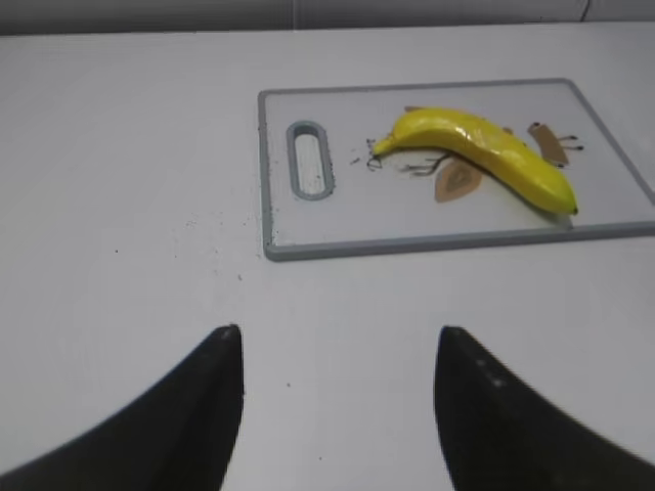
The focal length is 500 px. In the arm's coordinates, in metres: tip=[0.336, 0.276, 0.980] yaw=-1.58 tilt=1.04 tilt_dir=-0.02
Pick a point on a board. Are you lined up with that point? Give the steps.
Board: pixel (409, 242)
Going straight down, the gripper lands: below the image
Offset right in the image ≈ 0.069 m
Offset up in the image ≈ 0.211 m
Image right, in the arm's axes = (cos(yaw), sin(yaw)) = (cos(-1.58), sin(-1.58)) = (-0.009, -1.000)
Image up, in the arm's axes = (-sin(yaw), cos(yaw)) = (1.000, -0.009)
Move = offset right * image right + offset up * image up = 0.069 * (-0.009, -1.000) + 0.211 * (1.000, -0.009) = (0.210, -0.071) m
Target = tip + move = (0.336, 0.276) + (0.210, -0.071) = (0.546, 0.205) m
Length of the move = sqrt(0.210^2 + (-0.071)^2) = 0.222 m
Lined up (within 0.02 m)? 0.222 >= 0.02, so no
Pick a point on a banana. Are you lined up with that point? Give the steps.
Banana: pixel (481, 152)
Going straight down, the gripper lands: below the image
Offset right in the image ≈ 0.140 m
Offset up in the image ≈ 0.302 m
Image right, in the arm's axes = (cos(yaw), sin(yaw)) = (cos(-1.58), sin(-1.58)) = (-0.009, -1.000)
Image up, in the arm's axes = (-sin(yaw), cos(yaw)) = (1.000, -0.009)
Move = offset right * image right + offset up * image up = 0.140 * (-0.009, -1.000) + 0.302 * (1.000, -0.009) = (0.301, -0.143) m
Target = tip + move = (0.336, 0.276) + (0.301, -0.143) = (0.637, 0.133) m
Length of the move = sqrt(0.301^2 + (-0.143)^2) = 0.333 m
Lined up (within 0.02 m)? 0.333 >= 0.02, so no
